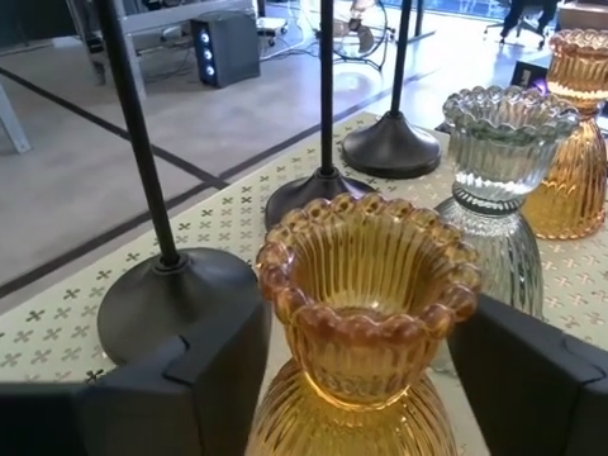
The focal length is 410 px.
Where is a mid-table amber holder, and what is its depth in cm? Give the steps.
Location: (593, 55)
Endpoints: (565, 238), (599, 31)
Size in the image = sqrt((599 - 565)**2 + (238 - 31)**2) = 210 px
Actual size ~ 10.4 cm
Distance from the camera = focal length * actual size / size in the image = 410 * 10.4 / 210 = 20.3 cm
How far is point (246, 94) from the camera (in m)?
3.262
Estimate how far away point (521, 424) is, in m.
0.072
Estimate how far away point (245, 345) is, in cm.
8.1
